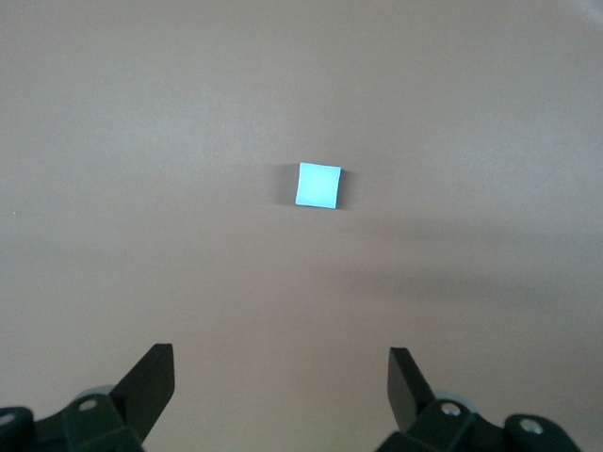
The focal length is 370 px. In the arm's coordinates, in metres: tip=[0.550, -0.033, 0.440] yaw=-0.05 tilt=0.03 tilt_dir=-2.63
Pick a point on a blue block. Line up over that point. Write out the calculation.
Blue block: at (318, 179)
Spot straight below the gripper: (305, 239)
Error right in the image ≈ 0.024 m
Error up in the image ≈ 0.097 m
Image right, in the arm's axes = (cos(yaw), sin(yaw)) = (cos(-0.05), sin(-0.05)) = (0.999, -0.050)
Image up, in the arm's axes = (-sin(yaw), cos(yaw)) = (0.050, 0.999)
Move = error right × image right + error up × image up = 0.024 × (0.999, -0.050) + 0.097 × (0.050, 0.999) = (0.029, 0.096) m
Goal = tip + move = (0.550, -0.033) + (0.029, 0.096) = (0.579, 0.063) m
Length of the move = √(0.029² + 0.096²) = 0.100 m
Lined up before the move (within 0.02 m)? 0.100 ≥ 0.02, so no
